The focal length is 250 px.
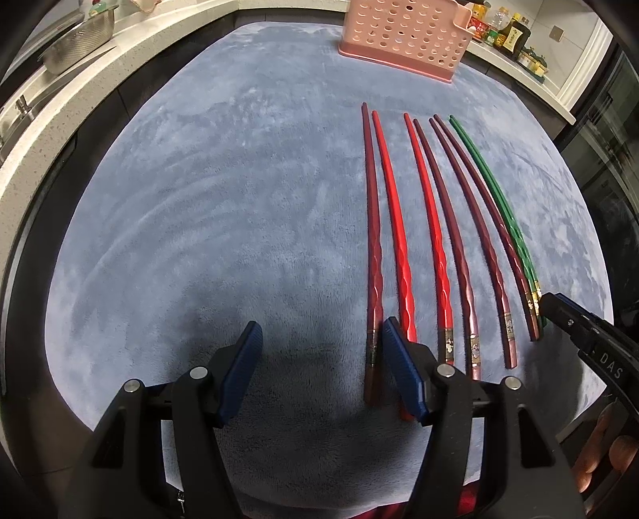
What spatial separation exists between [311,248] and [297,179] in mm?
52

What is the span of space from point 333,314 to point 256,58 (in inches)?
12.88

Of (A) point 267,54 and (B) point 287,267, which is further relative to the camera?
(A) point 267,54

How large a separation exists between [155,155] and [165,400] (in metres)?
0.187

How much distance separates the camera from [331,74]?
0.744 feet

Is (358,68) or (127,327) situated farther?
(358,68)

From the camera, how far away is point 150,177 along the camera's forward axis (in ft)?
0.489

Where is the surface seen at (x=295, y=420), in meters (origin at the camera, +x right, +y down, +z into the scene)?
(-0.013, 0.081, 0.104)

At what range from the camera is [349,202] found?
15.5 centimetres

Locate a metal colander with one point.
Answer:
[80,40]

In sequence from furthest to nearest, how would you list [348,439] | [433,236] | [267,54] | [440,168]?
[267,54]
[440,168]
[433,236]
[348,439]

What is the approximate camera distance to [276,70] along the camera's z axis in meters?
0.222

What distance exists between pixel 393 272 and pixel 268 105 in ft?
0.592

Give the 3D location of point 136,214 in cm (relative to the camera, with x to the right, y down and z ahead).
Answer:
(-13.0, -3.1, 13.6)

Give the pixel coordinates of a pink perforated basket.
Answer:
(403, 36)

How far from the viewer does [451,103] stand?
24.0 centimetres

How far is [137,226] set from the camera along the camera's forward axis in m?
0.133

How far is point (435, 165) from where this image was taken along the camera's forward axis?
0.180 m

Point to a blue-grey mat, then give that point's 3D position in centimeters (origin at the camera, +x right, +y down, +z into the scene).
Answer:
(199, 199), at (-8.0, -4.0, 14.5)

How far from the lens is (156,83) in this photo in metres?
0.263
